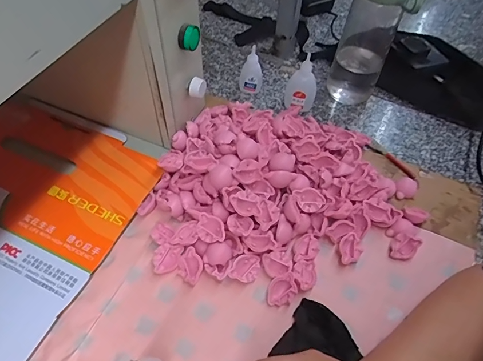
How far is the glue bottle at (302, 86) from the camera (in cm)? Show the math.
Opposite edges: (310, 52), (295, 105)
Physical span ≈ 8.1 cm
Apparent span = sqrt((310 - 295)^2 + (105 - 52)^2) = 55 px
Focal length ≈ 370 px
Distance from the camera = focal length * physical span / apparent span = 370 * 8.1 / 55 = 54.5 cm
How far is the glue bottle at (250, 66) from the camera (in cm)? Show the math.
Opposite edges: (253, 44), (250, 93)
Physical span ≈ 7.5 cm
Apparent span = sqrt((253 - 250)^2 + (93 - 44)^2) = 49 px
Distance from the camera = focal length * physical span / apparent span = 370 * 7.5 / 49 = 56.6 cm
